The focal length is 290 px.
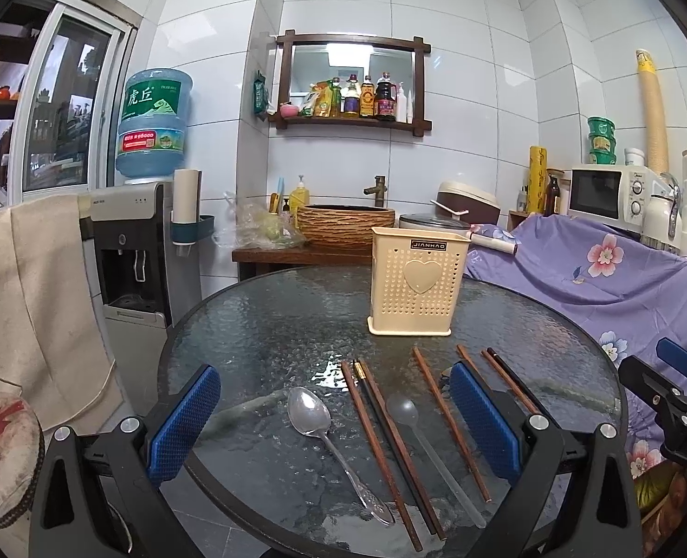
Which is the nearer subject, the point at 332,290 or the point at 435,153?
the point at 332,290

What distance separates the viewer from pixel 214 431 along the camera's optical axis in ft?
0.73

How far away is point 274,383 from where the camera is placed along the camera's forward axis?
30.6cm

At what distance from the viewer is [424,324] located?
1.403ft

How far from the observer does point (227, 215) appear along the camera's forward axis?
0.97 metres

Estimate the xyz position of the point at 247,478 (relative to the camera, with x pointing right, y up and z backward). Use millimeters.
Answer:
(-76, -159, -177)

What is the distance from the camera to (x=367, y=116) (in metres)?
1.15

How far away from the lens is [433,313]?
1.380 feet

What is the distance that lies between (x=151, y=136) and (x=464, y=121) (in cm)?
140.0

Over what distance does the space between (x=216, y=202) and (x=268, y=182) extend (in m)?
0.43

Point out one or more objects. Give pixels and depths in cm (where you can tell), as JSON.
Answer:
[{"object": "cream utensil holder", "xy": [417, 284], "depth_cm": 40.4}, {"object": "towel-draped chair", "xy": [31, 295]}, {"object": "clear plastic spoon", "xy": [417, 439]}, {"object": "round glass table", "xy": [262, 336]}, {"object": "metal spoon", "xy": [318, 430], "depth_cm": 23.3}, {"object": "water dispenser", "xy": [138, 248]}]

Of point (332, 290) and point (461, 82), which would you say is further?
point (461, 82)

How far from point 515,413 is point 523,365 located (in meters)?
0.35

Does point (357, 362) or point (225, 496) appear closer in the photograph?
point (225, 496)

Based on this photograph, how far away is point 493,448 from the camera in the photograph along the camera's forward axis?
0.07 metres

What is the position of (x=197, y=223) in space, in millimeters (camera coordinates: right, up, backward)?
(-453, 175, -796)

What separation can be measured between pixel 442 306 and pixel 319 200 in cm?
105.7

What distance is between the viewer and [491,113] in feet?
3.92
